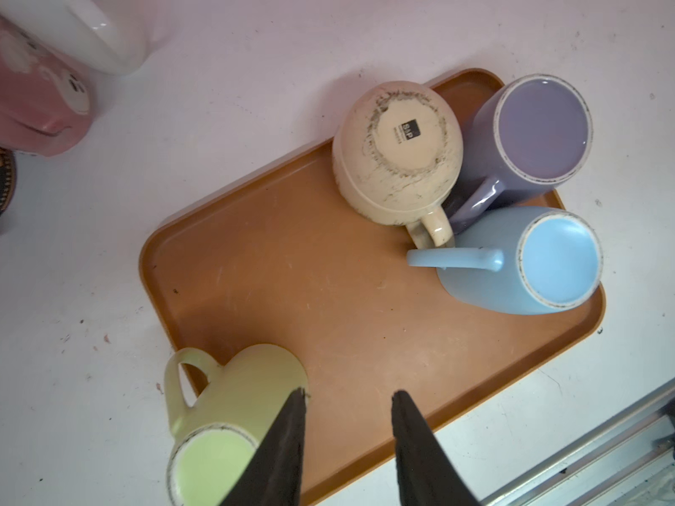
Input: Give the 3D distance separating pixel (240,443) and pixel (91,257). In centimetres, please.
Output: ~22.3 cm
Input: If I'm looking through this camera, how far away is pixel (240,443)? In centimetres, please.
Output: About 16.4 cm.
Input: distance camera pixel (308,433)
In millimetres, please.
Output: Somewhere near 266 mm.
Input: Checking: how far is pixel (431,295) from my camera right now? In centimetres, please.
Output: 27.0 cm from the camera.
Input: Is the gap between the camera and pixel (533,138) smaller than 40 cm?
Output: Yes.
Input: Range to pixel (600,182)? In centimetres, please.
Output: I'd estimate 27.9 cm.
